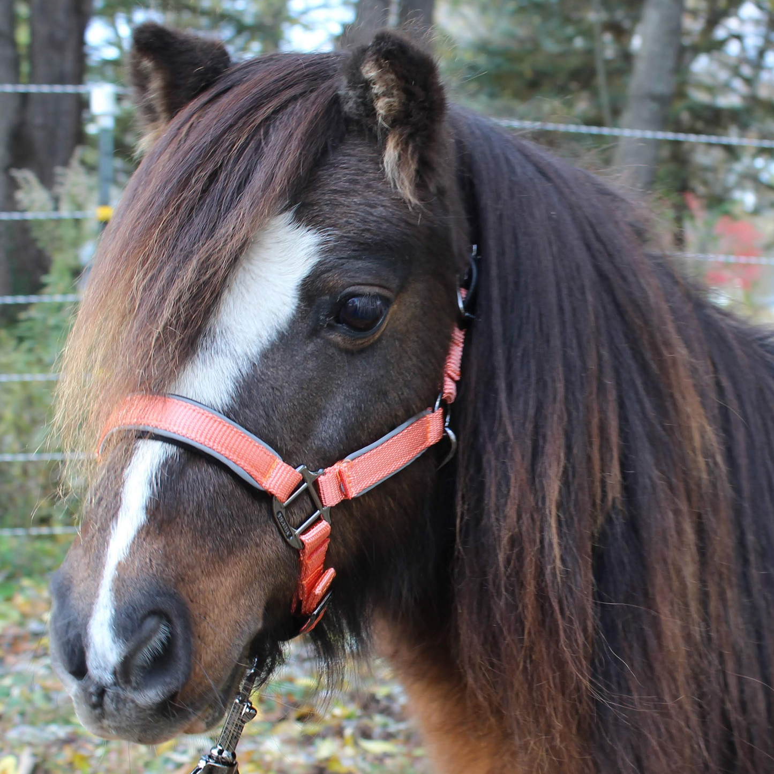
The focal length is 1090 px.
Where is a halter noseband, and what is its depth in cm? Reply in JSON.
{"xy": [299, 481], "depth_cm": 64.6}
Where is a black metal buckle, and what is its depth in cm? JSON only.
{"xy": [283, 509], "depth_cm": 64.6}
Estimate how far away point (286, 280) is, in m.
0.646
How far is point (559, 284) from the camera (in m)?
0.701
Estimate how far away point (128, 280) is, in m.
0.659
